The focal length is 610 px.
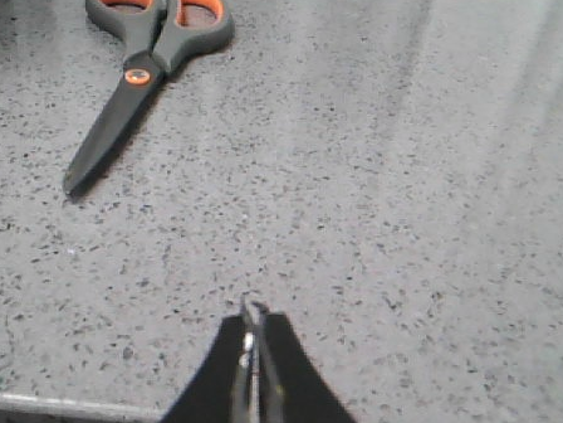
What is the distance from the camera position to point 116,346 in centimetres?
14.5

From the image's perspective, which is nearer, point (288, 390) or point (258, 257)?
point (288, 390)

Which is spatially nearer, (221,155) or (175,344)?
(175,344)

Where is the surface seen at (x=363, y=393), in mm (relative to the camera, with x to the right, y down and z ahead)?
(19, 42, 145)

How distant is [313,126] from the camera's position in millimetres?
236

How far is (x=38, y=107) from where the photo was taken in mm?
219

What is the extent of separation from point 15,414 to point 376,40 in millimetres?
243

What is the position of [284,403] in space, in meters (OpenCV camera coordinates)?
(0.000, 0.026, 0.084)

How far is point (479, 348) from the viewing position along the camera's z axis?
161 mm

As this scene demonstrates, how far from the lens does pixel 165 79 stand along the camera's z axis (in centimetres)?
24.6

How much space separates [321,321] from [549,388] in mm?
57

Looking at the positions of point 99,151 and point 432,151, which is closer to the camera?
point 99,151

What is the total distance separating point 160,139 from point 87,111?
1.22 inches

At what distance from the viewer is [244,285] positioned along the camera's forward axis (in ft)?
0.543

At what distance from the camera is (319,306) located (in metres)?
0.163

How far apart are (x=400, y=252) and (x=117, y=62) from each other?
144 millimetres

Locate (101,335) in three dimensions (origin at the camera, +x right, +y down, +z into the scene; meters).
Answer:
(-0.043, 0.030, 0.147)

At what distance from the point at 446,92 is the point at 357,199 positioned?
3.95 inches

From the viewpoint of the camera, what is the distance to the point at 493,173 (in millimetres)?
228

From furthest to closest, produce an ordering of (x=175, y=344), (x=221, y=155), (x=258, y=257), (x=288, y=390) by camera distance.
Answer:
(x=221, y=155)
(x=258, y=257)
(x=175, y=344)
(x=288, y=390)

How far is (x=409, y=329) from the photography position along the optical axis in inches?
6.39

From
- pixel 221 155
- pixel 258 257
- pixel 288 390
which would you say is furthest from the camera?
pixel 221 155

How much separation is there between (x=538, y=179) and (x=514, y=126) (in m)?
0.039
